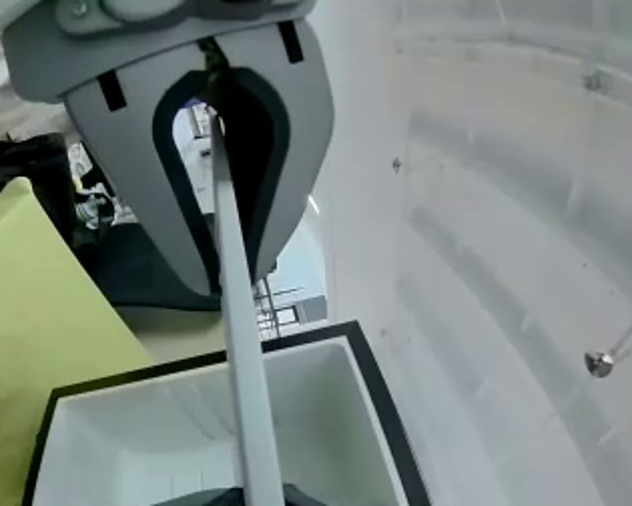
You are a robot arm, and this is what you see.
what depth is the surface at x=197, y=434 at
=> Approximately 16.1 inches.
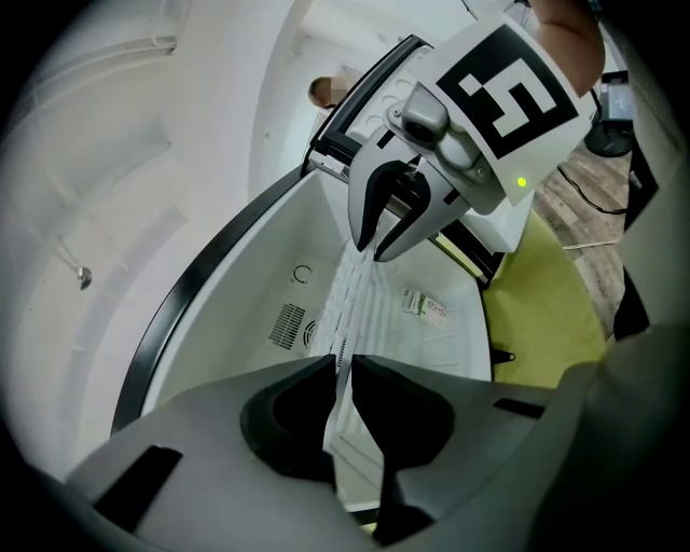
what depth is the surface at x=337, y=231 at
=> Approximately 12.4 inches.
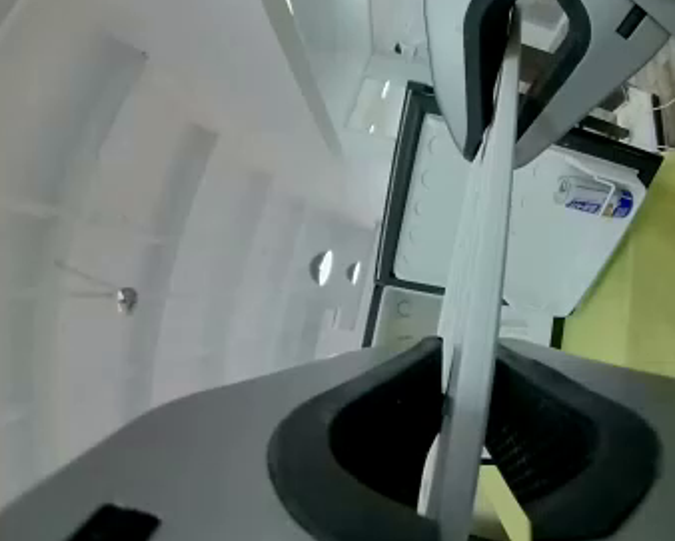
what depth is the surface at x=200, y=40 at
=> Approximately 68.4 inches.
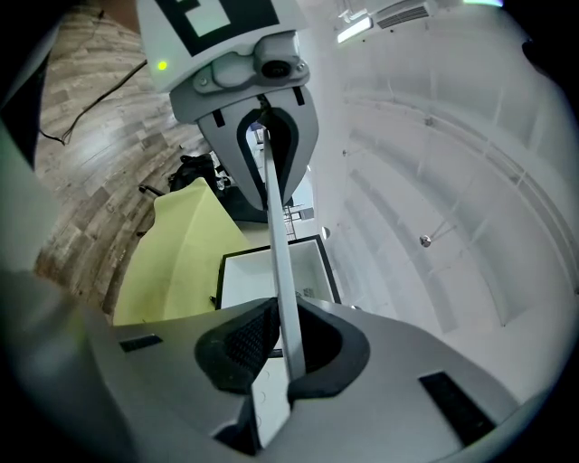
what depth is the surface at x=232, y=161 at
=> Approximately 4.1 inches.
